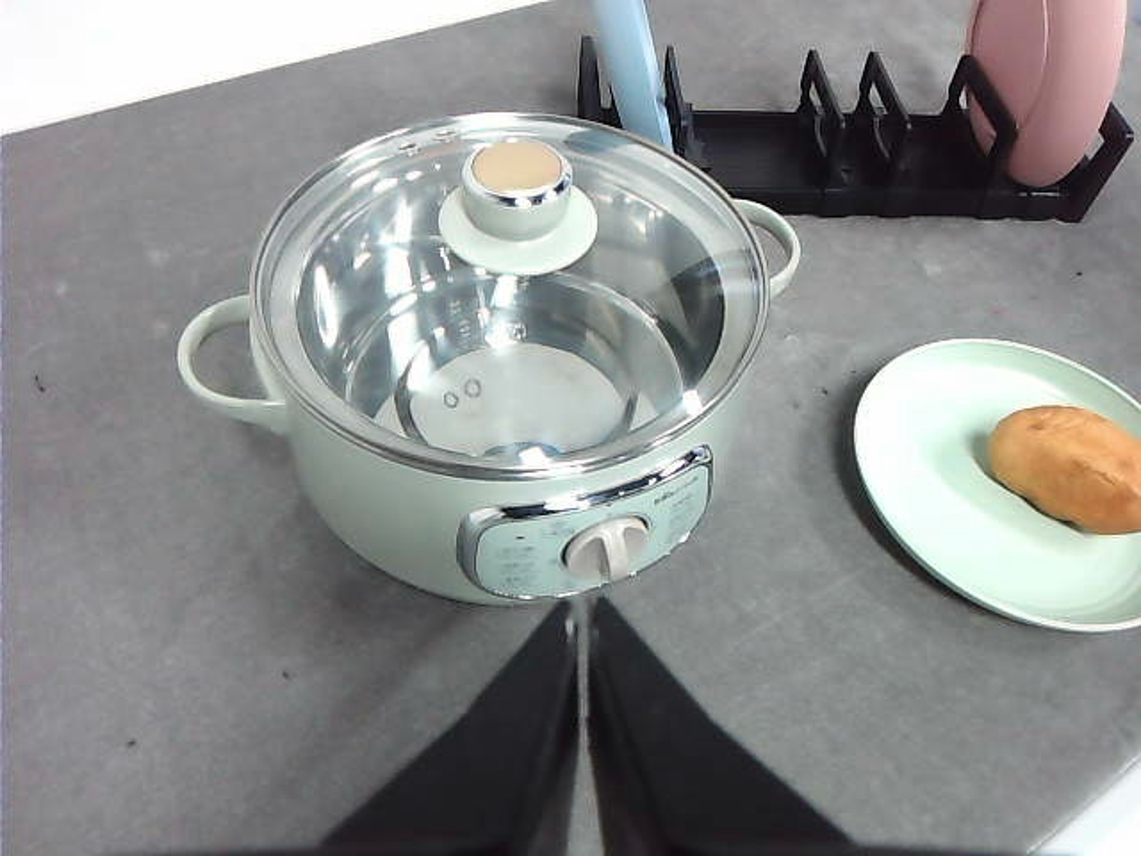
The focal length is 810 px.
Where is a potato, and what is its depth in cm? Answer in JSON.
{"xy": [1067, 459], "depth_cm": 45.1}
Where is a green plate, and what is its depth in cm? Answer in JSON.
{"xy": [933, 405], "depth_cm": 53.5}
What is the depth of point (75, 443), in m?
0.484
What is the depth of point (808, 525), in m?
0.474
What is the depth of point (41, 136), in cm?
66.0
